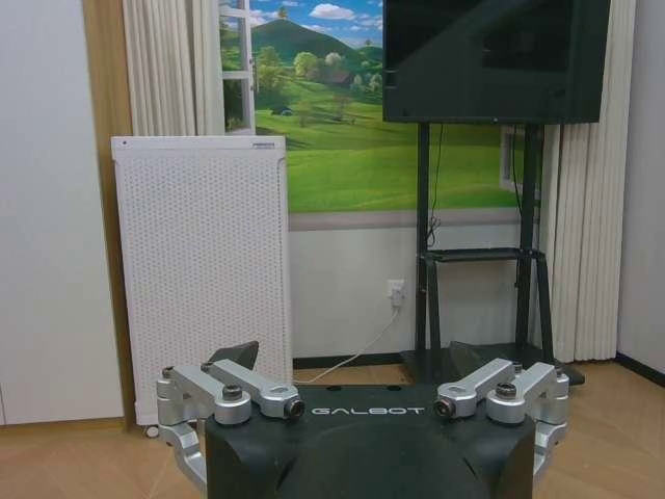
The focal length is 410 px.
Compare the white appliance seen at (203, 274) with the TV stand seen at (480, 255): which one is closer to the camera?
white appliance
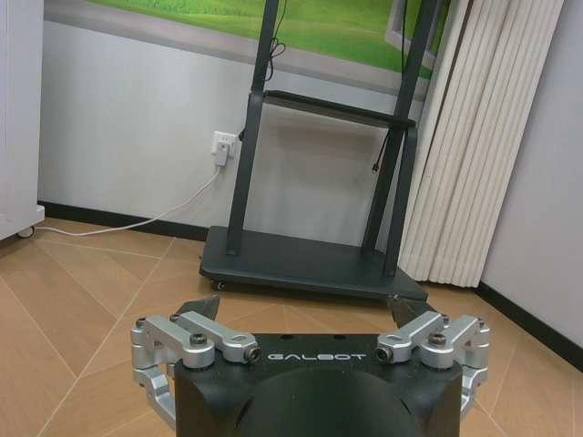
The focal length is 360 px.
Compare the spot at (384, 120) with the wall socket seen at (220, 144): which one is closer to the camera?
spot at (384, 120)
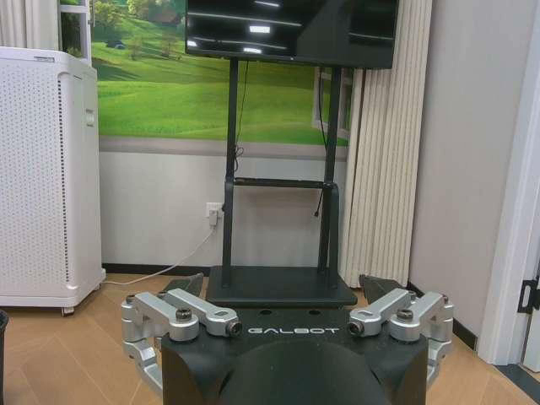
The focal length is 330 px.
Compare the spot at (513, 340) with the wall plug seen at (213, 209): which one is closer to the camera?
spot at (513, 340)
